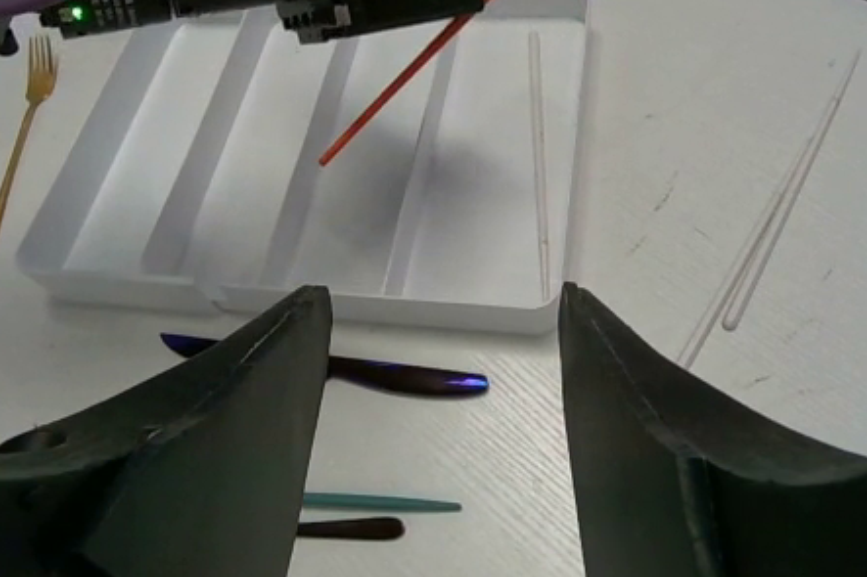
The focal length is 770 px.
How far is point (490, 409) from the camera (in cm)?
43.3
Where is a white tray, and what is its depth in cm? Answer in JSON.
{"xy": [190, 200], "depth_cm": 54.1}
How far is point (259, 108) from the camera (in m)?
0.582
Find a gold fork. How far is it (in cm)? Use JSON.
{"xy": [42, 67], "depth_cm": 65.4}
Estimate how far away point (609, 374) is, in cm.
10.0
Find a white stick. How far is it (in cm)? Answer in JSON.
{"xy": [535, 38], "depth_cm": 57.6}
